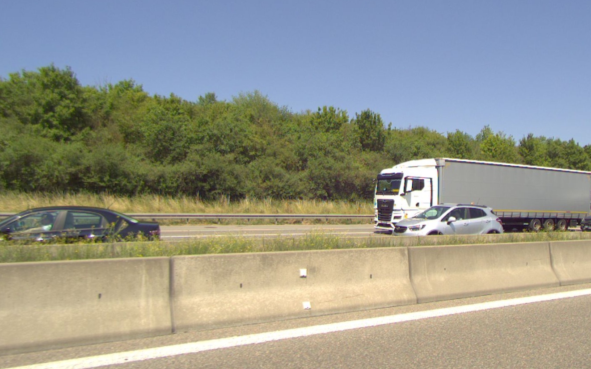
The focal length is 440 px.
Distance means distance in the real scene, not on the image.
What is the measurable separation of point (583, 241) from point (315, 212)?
79.6 feet

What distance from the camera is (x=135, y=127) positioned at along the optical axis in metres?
40.9

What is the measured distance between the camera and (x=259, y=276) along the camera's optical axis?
5.67 meters

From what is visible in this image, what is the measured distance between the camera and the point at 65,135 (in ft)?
121

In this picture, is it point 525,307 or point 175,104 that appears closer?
point 525,307

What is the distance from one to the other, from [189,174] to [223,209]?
7.09 meters

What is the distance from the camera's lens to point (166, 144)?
3770cm

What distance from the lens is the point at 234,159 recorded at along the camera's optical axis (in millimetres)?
38508

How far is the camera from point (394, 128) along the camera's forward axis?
6155 centimetres

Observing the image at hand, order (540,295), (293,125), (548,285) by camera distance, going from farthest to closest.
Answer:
(293,125)
(548,285)
(540,295)

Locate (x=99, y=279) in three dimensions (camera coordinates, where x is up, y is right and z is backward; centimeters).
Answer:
(-99, -209, -499)

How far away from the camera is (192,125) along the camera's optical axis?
39103 millimetres

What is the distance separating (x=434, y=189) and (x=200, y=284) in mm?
19557

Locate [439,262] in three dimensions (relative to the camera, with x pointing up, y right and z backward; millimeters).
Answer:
(-1235, 2361, -6951)

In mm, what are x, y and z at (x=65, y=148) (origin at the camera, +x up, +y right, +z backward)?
(2429, -16124, -33482)

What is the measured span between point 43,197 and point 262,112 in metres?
22.9

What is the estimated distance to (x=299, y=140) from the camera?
43011 mm

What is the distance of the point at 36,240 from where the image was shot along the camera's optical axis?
6935mm

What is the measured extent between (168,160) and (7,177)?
407 inches

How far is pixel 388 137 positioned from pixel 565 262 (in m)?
42.4

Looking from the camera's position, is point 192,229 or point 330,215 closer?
point 192,229

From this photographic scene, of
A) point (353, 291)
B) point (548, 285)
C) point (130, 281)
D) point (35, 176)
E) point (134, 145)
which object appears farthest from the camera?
point (134, 145)

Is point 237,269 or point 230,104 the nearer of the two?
point 237,269
